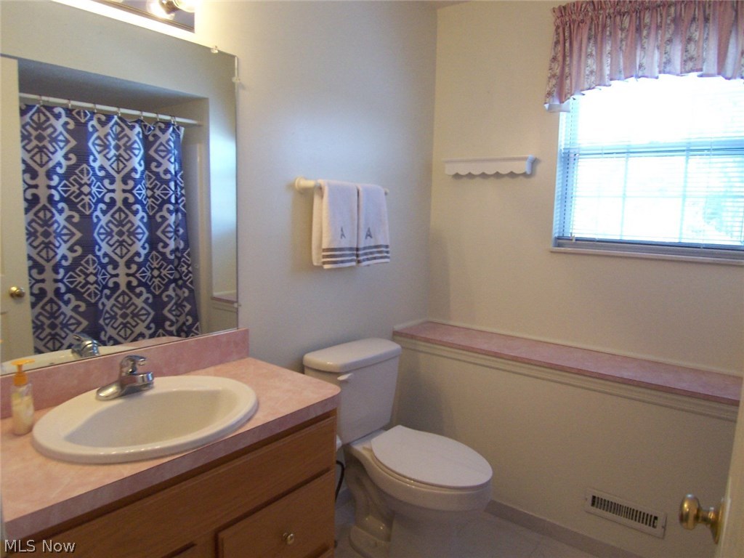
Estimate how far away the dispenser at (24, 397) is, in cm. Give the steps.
Opposite edges: (20, 360), (24, 435)
Actual span ≈ 17.2 cm
Span in the image = √((24 − 20)² + (435 − 360)²) = 75 px
Focal length ≈ 490 px
Distance from the camera = focal length × actual span / span in the image = 490 × 17.2 / 75 = 112.4 cm
